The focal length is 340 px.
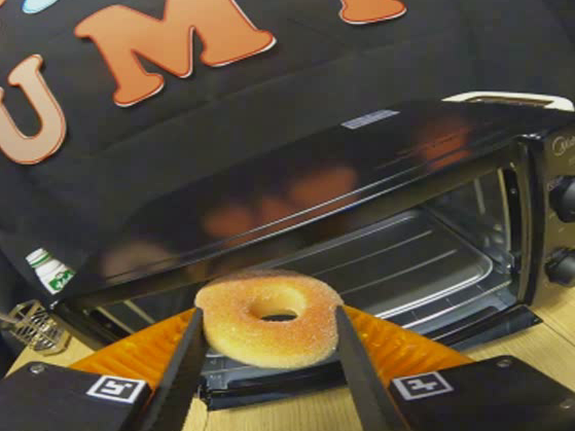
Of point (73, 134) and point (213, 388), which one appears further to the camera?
point (73, 134)

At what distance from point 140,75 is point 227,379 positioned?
73.9 centimetres

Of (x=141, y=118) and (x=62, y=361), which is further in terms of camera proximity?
(x=141, y=118)

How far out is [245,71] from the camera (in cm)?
68.3

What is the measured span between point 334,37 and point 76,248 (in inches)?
38.42

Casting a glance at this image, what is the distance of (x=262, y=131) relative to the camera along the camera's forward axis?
0.75 metres

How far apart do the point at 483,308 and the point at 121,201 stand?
84.5 cm

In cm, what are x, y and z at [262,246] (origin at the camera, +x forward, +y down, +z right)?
(14.1, 1.5, -1.0)

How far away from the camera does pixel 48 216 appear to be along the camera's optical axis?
822mm

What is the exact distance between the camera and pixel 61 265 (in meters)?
0.47

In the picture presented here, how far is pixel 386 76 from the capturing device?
0.69 metres

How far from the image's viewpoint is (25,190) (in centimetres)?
77.8

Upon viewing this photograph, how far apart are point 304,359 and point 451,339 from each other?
0.13m

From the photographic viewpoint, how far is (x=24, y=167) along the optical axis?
0.74 meters

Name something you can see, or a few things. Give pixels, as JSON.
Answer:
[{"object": "open toaster oven", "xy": [386, 224]}, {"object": "doughnut", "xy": [271, 319]}]

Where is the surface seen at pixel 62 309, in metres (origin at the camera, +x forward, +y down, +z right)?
(0.170, 0.071, -0.141)

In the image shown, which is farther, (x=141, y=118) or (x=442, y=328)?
(x=141, y=118)

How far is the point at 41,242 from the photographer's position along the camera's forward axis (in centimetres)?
86.2
